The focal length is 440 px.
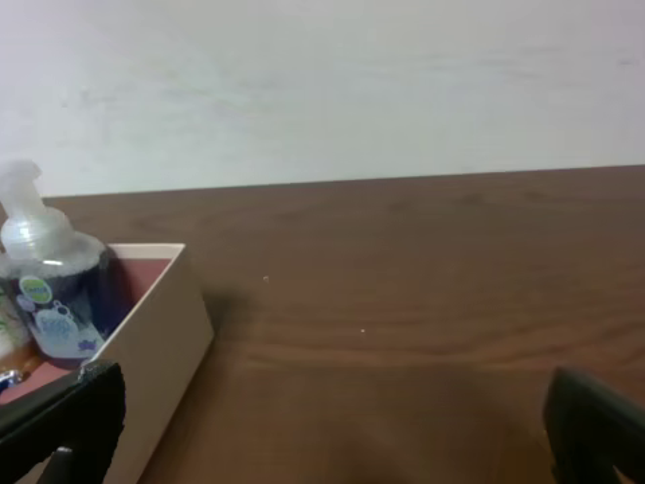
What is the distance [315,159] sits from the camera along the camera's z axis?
1.974ft

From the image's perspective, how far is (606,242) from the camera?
0.42 metres

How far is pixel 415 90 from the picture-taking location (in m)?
0.54

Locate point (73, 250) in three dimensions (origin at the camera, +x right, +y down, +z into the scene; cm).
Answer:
(-16.8, 0.6, 29.5)

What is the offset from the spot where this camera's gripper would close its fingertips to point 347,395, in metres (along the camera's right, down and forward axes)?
(0.016, 0.071, 0.203)

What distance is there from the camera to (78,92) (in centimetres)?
59.7

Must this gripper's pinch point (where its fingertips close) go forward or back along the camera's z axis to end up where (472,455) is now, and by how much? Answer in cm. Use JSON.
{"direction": "forward", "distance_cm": 15.7}

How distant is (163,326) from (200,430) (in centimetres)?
7.4

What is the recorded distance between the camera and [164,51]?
55.1cm

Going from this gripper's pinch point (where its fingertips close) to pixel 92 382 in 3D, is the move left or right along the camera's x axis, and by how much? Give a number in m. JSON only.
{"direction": "left", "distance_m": 0.046}

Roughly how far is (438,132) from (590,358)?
0.34 meters

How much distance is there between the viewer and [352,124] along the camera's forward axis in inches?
22.36

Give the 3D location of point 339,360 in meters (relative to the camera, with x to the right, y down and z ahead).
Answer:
(0.013, 0.089, 0.327)

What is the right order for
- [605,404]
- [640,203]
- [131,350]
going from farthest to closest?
[640,203], [131,350], [605,404]

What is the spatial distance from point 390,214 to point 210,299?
22.9 centimetres

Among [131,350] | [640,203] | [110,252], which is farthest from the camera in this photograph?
[640,203]

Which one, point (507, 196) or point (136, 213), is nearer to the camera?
point (507, 196)

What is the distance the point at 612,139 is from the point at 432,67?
24.5 cm

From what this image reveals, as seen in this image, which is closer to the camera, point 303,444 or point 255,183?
point 303,444

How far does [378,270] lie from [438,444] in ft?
0.61

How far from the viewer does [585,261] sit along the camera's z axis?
0.40 meters

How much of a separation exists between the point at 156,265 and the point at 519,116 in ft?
1.49

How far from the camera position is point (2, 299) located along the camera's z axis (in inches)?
12.49

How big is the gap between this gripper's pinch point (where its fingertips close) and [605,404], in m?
0.05

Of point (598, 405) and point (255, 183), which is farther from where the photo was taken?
point (255, 183)

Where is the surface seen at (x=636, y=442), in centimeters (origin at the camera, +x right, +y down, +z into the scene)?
(4.9, 3.1, 6.7)

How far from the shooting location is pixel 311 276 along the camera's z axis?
42.5cm
